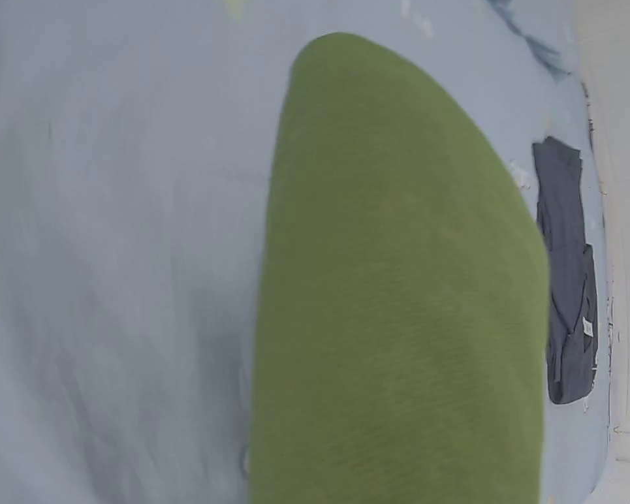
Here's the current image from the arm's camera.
Operator: I need to know if the point at (161, 74) is closer than 70 millimetres to the camera. Return JSON.
Robot: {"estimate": false}
Operator: distance camera the point at (249, 175)
Give it in millimeters. Return JSON.
Robot: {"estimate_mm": 194}
Operator: What's the distance to the point at (537, 94) from the camera position in millimeters? Return JSON.
Robot: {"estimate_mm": 523}
Operator: Along the viewing direction, how far away is the point at (214, 382) in millimeters? Return JSON.
Robot: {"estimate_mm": 159}
Operator: Now determine: the point at (244, 96) or the point at (153, 163), which is farther from the camera? Return JSON.
Robot: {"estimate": "point at (244, 96)"}
Operator: What's the distance from my viewpoint to the point at (618, 290) in millimeters? Return JSON.
Robot: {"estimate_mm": 642}
Operator: Find the real distance, not the image one, between the point at (618, 290) and the point at (214, 382). Give it in millimeters. Return JSON.
Robot: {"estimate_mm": 940}
Operator: Straight-line distance, the point at (244, 96) to the point at (537, 94) in millimeters? Return JSON.
Robot: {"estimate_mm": 568}
